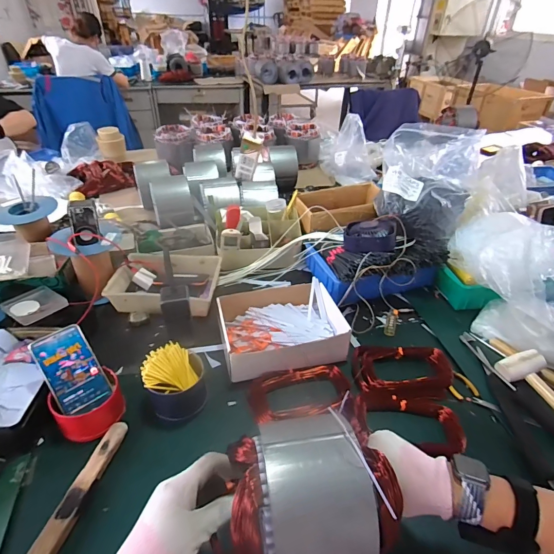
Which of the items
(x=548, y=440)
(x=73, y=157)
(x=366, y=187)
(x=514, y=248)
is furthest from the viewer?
(x=73, y=157)

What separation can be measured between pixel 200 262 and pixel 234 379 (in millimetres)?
359

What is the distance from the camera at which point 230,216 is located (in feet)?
2.974

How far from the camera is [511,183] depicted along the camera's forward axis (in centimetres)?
107.3

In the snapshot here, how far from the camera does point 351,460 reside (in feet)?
1.187

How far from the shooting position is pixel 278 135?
63.82 inches

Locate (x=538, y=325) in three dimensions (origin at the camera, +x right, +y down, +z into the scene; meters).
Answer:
(0.533, 0.099, 0.728)

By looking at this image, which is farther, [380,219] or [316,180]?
[316,180]

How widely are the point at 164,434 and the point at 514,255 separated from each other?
747mm

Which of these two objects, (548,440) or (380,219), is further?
(380,219)

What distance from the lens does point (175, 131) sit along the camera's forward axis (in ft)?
4.818

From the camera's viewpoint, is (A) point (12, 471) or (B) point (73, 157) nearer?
(A) point (12, 471)

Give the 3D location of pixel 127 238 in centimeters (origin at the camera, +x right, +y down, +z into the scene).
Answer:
(-41.0, -10.6, 97.7)

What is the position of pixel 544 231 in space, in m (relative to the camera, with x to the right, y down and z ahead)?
(0.519, -0.088, 0.694)

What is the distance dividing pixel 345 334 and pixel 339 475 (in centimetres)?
38.0

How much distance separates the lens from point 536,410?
640 millimetres

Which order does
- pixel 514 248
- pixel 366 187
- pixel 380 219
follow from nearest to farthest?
pixel 514 248 → pixel 380 219 → pixel 366 187

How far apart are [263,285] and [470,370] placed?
0.507 metres

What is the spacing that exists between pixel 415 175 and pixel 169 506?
877 mm

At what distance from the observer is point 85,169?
1383mm

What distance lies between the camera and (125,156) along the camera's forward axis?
5.338 feet

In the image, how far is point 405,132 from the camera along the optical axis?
90.9cm

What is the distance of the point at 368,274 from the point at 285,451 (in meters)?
0.511
